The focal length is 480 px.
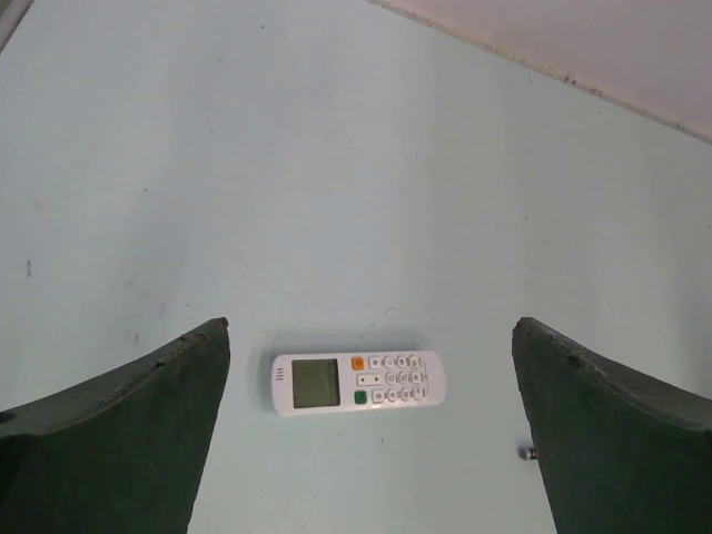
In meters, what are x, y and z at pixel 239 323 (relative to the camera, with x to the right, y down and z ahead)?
(-0.093, 0.045, 0.388)

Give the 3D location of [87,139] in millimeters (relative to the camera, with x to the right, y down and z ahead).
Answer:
(-224, -106, 406)

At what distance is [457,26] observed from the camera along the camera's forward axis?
0.627 meters

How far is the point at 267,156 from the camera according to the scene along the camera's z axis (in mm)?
456

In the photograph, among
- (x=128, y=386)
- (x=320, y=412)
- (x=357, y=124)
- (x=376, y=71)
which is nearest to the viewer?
(x=128, y=386)

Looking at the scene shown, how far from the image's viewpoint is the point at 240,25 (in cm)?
50.8

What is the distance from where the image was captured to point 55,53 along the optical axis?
427 mm

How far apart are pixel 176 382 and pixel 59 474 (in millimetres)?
40

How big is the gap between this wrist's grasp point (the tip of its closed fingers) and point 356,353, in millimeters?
266

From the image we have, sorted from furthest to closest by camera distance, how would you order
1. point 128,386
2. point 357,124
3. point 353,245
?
point 357,124 → point 353,245 → point 128,386

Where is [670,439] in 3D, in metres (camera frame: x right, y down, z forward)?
(0.047, 0.026, 0.068)

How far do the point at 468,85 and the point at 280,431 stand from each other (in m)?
0.461

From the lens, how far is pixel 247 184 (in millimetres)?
437

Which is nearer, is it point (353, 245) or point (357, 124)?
point (353, 245)

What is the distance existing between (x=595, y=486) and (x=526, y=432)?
0.373m

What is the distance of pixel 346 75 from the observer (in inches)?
20.80

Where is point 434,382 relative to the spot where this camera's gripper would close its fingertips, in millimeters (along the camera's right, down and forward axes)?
(61, 77, 249)

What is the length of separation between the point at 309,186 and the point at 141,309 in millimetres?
184

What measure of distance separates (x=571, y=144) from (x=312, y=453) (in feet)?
1.636

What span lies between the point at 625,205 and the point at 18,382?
25.68 inches

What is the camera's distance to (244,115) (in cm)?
46.5

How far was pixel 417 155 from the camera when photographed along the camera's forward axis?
517 mm

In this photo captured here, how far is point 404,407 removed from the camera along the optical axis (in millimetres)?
383

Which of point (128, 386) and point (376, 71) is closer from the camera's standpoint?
point (128, 386)

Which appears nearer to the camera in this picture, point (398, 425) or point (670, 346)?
point (398, 425)

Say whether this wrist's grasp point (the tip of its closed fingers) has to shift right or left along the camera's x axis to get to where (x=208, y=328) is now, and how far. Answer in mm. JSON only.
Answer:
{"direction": "left", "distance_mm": 46}

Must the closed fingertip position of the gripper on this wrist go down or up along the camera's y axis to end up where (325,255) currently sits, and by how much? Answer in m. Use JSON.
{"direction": "up", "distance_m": 0.030}
